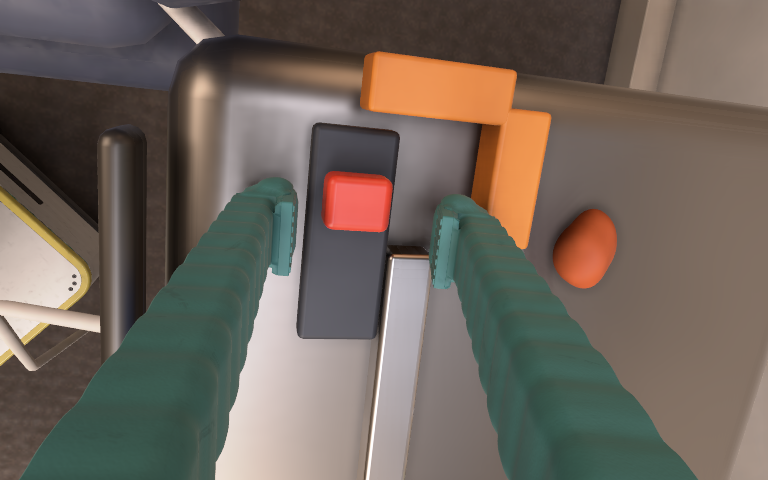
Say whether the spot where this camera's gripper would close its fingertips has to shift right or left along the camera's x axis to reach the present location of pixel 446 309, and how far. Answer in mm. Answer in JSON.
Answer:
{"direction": "right", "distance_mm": 53}

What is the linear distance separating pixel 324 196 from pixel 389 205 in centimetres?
3.5

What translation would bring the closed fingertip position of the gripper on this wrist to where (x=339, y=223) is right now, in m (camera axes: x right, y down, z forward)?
(-0.013, -0.004, -0.011)

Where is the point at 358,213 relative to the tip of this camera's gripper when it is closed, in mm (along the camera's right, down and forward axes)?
(-3, -9, -10)

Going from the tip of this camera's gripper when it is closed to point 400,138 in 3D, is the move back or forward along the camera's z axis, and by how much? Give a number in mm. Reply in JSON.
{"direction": "forward", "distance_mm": 33}

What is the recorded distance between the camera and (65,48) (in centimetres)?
61.2

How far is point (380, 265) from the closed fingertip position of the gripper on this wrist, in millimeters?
35

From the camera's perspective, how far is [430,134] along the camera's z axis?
34.0 centimetres

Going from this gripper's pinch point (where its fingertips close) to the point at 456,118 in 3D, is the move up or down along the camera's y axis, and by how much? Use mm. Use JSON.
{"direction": "up", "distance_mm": 60}

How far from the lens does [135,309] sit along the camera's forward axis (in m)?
0.329

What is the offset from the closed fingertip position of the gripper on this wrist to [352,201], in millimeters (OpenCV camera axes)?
(-6, -15, -13)

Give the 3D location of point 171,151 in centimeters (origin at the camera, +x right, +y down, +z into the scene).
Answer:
(-12.7, -5.3, 32.9)

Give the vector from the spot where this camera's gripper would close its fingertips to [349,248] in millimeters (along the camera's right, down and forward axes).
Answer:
(-10, 10, 20)

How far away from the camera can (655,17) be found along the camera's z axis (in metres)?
1.390

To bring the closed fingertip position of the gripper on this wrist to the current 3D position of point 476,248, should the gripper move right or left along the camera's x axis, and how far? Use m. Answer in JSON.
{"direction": "right", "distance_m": 0.049}

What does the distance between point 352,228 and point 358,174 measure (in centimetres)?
3.0

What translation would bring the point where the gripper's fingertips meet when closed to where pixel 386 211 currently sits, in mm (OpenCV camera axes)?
(12, -10, -7)

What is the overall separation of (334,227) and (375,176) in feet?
0.118

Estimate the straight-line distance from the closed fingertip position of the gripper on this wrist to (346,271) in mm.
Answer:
35

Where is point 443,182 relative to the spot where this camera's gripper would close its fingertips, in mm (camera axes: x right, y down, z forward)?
(49, -32, 47)
